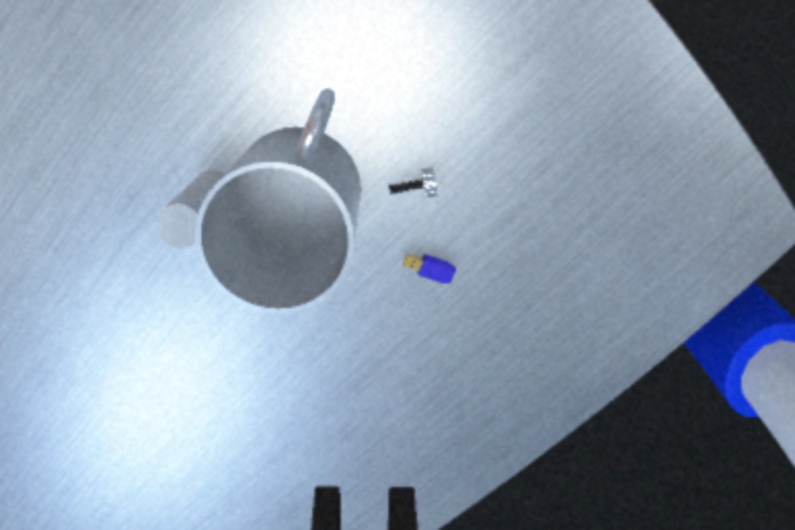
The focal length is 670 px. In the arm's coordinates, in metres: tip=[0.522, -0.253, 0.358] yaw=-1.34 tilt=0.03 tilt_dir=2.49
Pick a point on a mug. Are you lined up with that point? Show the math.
Mug: pixel (282, 218)
Spot straight below the gripper: (380, 144)
Offset right in the picture ≈ -0.065 m
Offset up in the picture ≈ -0.051 m
Picture right, in the arm's axes = (cos(yaw), sin(yaw)) = (cos(-1.34), sin(-1.34)) = (0.229, -0.973)
Picture up, in the arm's axes = (-sin(yaw), cos(yaw)) = (0.973, 0.229)
Move = offset right · picture right + offset up · picture up = -0.065 · (0.229, -0.973) + (-0.051) · (0.973, 0.229) = (-0.065, 0.052) m
Target = tip + move = (0.522, -0.253) + (-0.065, 0.052) = (0.457, -0.201) m
Distance to move = √((-0.065)² + 0.052²) = 0.083 m
Lined up (within 0.02 m)? 0.083 ≥ 0.02, so no
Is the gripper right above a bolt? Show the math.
Bolt: pixel (415, 185)
Spot straight below the gripper: (380, 144)
Offset right in the picture ≈ 0.023 m
Offset up in the picture ≈ -0.025 m
Picture right, in the arm's axes = (cos(yaw), sin(yaw)) = (cos(-1.34), sin(-1.34)) = (0.229, -0.973)
Picture up, in the arm's axes = (-sin(yaw), cos(yaw)) = (0.973, 0.229)
Move = offset right · picture right + offset up · picture up = 0.023 · (0.229, -0.973) + (-0.025) · (0.973, 0.229) = (-0.019, -0.028) m
Target = tip + move = (0.522, -0.253) + (-0.019, -0.028) = (0.503, -0.281) m
Distance to move = √((-0.019)² + (-0.028)²) = 0.034 m
Lined up (within 0.02 m)? 0.034 ≥ 0.02, so no
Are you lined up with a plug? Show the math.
Plug: pixel (430, 268)
Spot straight below the gripper: (380, 144)
Offset right in the picture ≈ 0.035 m
Offset up in the picture ≈ -0.083 m
Picture right, in the arm's axes = (cos(yaw), sin(yaw)) = (cos(-1.34), sin(-1.34)) = (0.229, -0.973)
Picture up, in the arm's axes = (-sin(yaw), cos(yaw)) = (0.973, 0.229)
Move = offset right · picture right + offset up · picture up = 0.035 · (0.229, -0.973) + (-0.083) · (0.973, 0.229) = (-0.073, -0.053) m
Target = tip + move = (0.522, -0.253) + (-0.073, -0.053) = (0.449, -0.306) m
Distance to move = √((-0.073)² + (-0.053)²) = 0.090 m
Lined up (within 0.02 m)? 0.090 ≥ 0.02, so no
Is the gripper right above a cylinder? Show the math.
Cylinder: pixel (185, 210)
Spot straight below the gripper: (380, 144)
Offset right in the picture ≈ -0.110 m
Offset up in the picture ≈ -0.021 m
Picture right, in the arm's axes = (cos(yaw), sin(yaw)) = (cos(-1.34), sin(-1.34)) = (0.229, -0.973)
Picture up, in the arm's axes = (-sin(yaw), cos(yaw)) = (0.973, 0.229)
Move = offset right · picture right + offset up · picture up = -0.110 · (0.229, -0.973) + (-0.021) · (0.973, 0.229) = (-0.046, 0.102) m
Target = tip + move = (0.522, -0.253) + (-0.046, 0.102) = (0.476, -0.151) m
Distance to move = √((-0.046)² + 0.102²) = 0.112 m
Lined up (within 0.02 m)? 0.112 ≥ 0.02, so no
